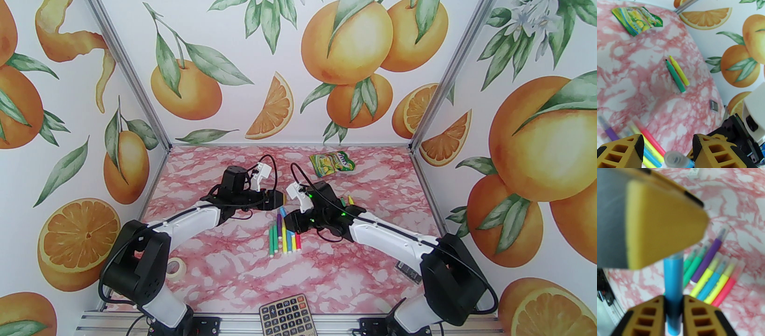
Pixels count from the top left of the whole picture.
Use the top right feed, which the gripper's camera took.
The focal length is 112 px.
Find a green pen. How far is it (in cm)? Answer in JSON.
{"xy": [675, 76], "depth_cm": 34.6}
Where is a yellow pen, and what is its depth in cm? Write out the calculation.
Position in the image: (679, 70)
Edges: (669, 55), (688, 85)
Size in pixels = √((688 - 669)² + (85 - 55)²) = 36 px
Physical size ≈ 11.9 cm
Depth = focal length × physical size / size in pixels = 112 × 11.9 / 36 = 37.0 cm
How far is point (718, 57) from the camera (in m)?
0.61
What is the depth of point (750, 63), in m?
0.50
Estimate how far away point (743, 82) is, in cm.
56.8
